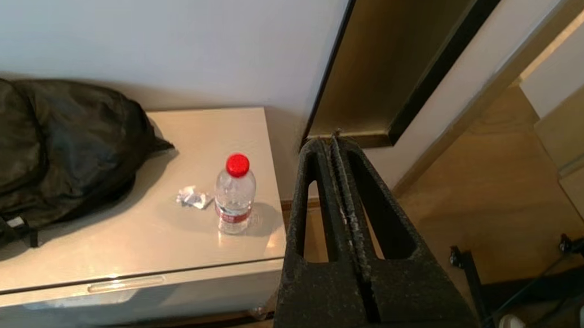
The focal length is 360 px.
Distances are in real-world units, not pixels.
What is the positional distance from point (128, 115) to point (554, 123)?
2046mm

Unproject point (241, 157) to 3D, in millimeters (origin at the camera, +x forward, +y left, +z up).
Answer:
(473, 66, 8)

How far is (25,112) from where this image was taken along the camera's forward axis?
1.855 feet

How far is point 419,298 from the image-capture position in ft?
0.25

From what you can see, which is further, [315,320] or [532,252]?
[532,252]

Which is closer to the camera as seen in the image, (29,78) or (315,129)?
(29,78)

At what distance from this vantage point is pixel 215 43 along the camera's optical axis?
0.61 metres

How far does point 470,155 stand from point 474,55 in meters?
1.06

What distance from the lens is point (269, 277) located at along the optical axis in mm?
682

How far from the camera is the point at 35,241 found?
55.6cm

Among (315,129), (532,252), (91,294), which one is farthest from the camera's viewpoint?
(532,252)

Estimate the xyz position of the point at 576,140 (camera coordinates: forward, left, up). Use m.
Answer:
(1.766, -1.354, 0.110)

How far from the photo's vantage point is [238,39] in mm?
620

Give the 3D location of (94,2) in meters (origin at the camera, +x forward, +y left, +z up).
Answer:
(0.507, 0.284, 0.233)

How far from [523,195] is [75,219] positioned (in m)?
1.82

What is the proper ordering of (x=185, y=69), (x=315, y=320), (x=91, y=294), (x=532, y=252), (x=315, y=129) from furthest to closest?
(x=532, y=252), (x=315, y=129), (x=185, y=69), (x=91, y=294), (x=315, y=320)

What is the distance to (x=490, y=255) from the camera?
1548 millimetres

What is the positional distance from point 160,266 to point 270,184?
24.6 cm

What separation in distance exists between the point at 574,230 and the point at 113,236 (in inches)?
75.38

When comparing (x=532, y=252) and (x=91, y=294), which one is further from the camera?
(x=532, y=252)

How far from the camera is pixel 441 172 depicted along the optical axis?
1691 millimetres

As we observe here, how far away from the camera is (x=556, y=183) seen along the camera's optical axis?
1.77 metres

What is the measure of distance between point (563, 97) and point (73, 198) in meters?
2.15
